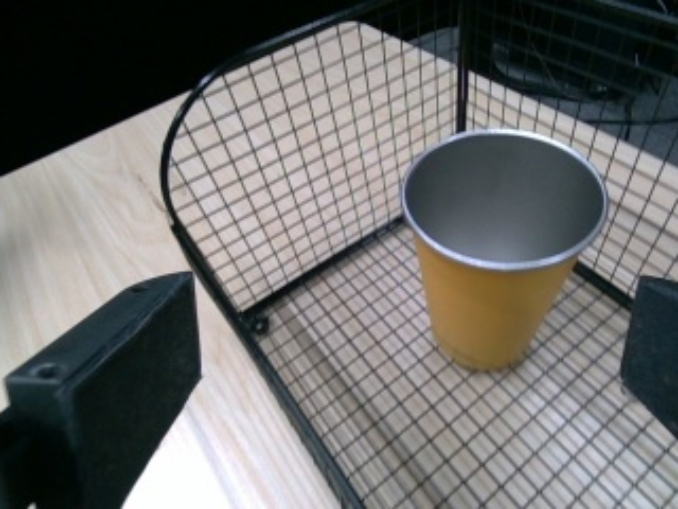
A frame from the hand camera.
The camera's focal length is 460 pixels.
- Less than 10 centimetres from the camera: is that where pixel (318, 482) is? Write 1 for yes and 0 for no.
- 0
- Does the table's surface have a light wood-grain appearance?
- Yes, the table's surface has a light wood-grain appearance.
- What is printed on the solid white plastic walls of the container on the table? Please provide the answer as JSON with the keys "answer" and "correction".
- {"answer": null, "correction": "The container does not have solid white plastic walls; its walls are an open grid of black wire."}
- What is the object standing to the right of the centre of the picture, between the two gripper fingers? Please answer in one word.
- Cup
